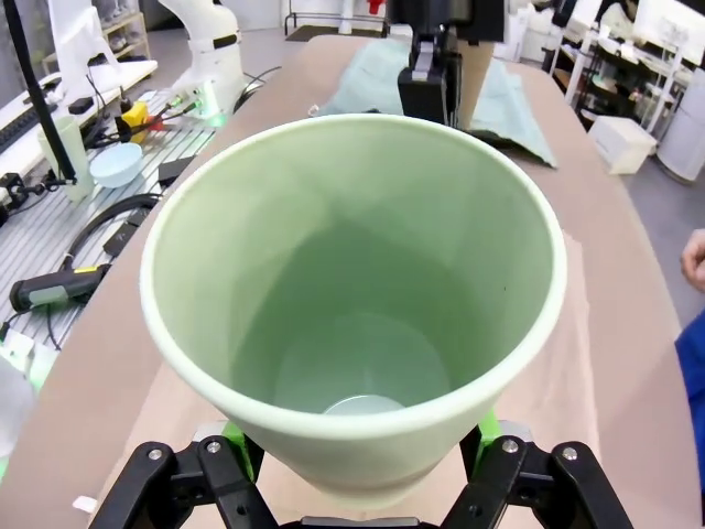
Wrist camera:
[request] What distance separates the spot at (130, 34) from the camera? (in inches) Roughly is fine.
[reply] The camera is 100 inches from the spot at (130, 34).
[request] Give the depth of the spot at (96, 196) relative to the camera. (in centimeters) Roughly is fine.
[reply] Looks like 66 centimeters.
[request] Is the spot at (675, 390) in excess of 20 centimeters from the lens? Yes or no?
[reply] yes
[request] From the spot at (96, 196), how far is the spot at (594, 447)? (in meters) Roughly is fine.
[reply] roughly 0.86 meters
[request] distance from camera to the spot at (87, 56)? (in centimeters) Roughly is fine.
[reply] Somewhere near 73 centimeters.
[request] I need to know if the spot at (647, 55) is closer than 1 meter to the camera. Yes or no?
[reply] no
